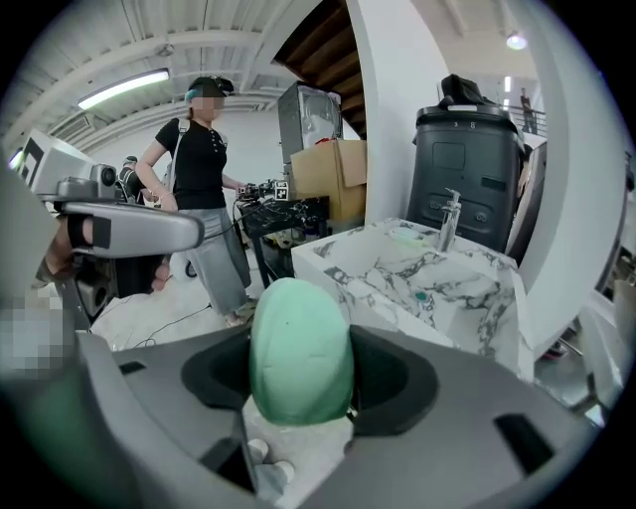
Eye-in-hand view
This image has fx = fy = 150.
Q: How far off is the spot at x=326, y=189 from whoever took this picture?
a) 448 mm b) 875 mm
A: b)
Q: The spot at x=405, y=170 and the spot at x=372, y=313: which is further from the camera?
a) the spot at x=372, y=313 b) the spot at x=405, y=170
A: b)
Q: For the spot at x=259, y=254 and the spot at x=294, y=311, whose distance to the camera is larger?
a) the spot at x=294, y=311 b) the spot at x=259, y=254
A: b)
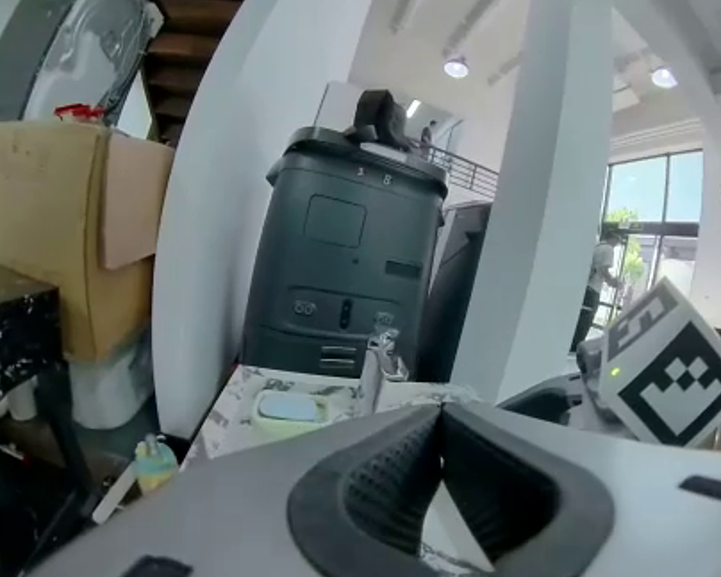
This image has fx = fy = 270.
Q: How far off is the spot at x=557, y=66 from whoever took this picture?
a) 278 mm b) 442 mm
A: b)
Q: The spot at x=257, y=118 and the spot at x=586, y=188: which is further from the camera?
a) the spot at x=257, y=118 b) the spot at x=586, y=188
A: a)
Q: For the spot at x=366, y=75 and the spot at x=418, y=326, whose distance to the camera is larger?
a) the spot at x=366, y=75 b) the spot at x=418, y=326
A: a)
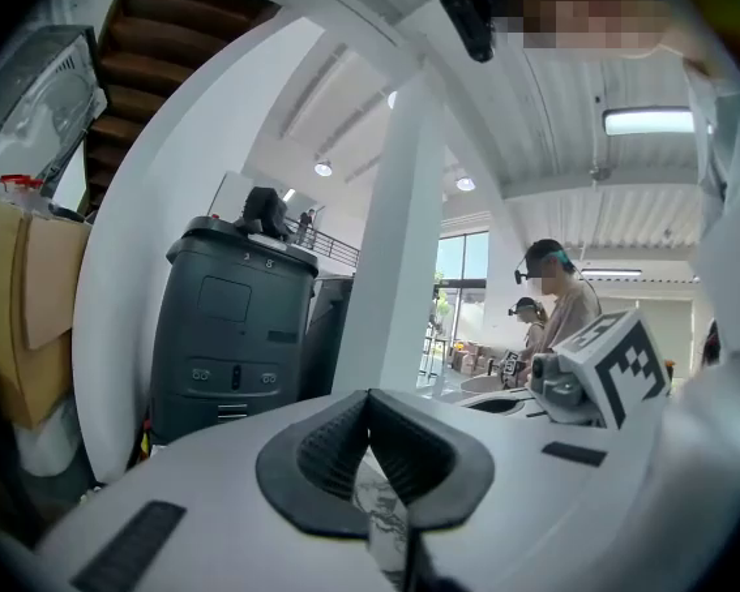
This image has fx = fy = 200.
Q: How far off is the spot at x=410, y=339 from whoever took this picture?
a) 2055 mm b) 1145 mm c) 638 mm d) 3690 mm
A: c)
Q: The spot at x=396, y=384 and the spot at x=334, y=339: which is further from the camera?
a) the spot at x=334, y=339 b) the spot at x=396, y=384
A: a)
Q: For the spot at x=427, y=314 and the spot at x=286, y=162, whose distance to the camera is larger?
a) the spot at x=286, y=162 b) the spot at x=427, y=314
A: a)
